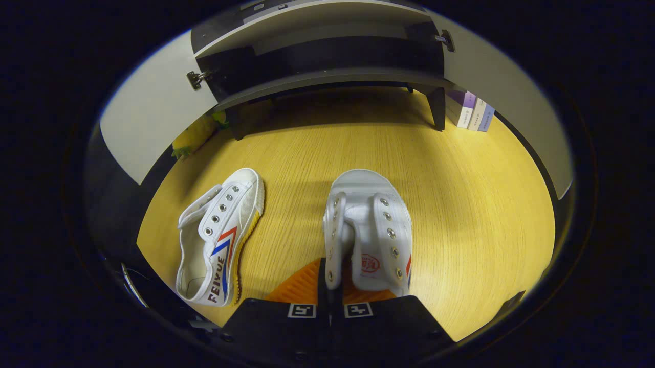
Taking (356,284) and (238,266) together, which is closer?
(356,284)

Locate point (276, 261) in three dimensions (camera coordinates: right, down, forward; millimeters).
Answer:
(-61, 98, 167)

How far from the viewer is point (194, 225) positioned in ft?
0.439

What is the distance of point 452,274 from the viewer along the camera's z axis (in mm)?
115

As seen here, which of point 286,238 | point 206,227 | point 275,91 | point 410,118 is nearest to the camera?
point 206,227

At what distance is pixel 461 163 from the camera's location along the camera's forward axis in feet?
0.645

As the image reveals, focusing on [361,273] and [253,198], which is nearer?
[361,273]

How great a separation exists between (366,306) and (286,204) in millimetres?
177

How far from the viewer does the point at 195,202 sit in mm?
147

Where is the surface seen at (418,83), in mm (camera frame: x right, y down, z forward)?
(140, -186, 171)

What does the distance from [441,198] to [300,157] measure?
225 mm

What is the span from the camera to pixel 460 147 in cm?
21.6

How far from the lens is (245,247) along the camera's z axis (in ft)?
0.603

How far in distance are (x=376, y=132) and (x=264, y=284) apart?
317 mm

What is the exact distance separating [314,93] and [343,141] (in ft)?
1.091

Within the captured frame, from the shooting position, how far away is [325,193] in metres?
0.212

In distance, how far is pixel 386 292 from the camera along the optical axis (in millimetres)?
81

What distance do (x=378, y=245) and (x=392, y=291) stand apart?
42 millimetres

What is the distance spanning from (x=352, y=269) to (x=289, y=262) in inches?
3.61

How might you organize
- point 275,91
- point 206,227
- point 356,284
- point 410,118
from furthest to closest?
point 410,118 → point 275,91 → point 206,227 → point 356,284

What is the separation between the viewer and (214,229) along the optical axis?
0.137 meters

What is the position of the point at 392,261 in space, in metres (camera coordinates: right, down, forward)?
(0.048, 0.062, 0.104)

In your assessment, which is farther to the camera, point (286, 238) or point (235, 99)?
point (235, 99)
